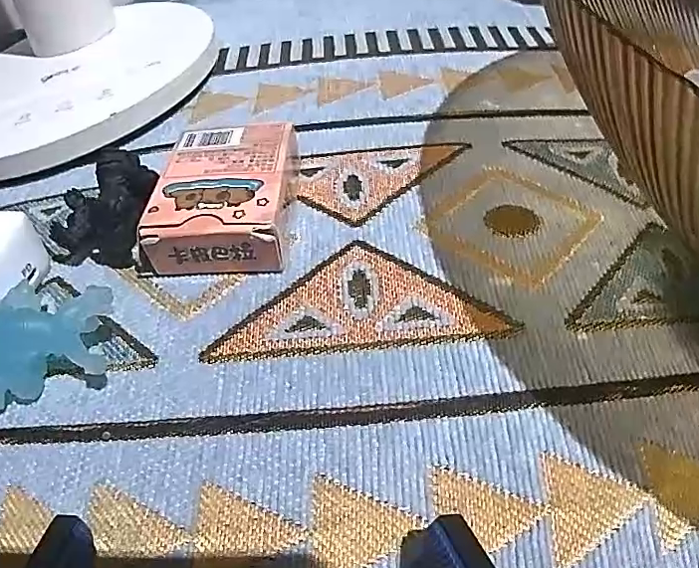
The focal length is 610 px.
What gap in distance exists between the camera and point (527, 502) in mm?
126

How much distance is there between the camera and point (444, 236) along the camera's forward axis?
0.19 meters

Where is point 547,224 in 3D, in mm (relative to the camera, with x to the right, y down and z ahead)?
(63, -20, 189)

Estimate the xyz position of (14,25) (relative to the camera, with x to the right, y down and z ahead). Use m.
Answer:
(-0.213, -0.182, 0.341)

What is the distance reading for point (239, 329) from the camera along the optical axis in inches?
6.53

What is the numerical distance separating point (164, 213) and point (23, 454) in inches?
3.11

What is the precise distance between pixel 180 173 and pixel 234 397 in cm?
7.6

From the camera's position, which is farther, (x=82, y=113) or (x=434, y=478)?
(x=82, y=113)

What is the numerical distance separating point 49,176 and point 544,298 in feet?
0.64

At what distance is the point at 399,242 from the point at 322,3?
7.98 inches

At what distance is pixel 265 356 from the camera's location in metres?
0.16

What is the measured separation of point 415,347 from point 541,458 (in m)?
0.04

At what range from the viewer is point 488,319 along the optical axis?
0.535 feet

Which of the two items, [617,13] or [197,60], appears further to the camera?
[197,60]

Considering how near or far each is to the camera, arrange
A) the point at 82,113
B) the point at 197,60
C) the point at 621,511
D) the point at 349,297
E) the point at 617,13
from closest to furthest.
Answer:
1. the point at 621,511
2. the point at 349,297
3. the point at 617,13
4. the point at 82,113
5. the point at 197,60

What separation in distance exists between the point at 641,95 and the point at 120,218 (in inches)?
5.91

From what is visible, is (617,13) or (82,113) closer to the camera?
(617,13)

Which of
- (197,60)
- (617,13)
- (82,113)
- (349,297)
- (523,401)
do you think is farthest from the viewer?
(197,60)

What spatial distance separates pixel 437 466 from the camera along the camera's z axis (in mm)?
134

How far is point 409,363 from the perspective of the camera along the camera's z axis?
0.507 feet

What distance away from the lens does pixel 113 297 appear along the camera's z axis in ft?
0.58

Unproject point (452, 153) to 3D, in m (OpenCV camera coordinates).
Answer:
(0.038, -0.047, 0.216)

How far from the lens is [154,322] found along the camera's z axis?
17.0 centimetres
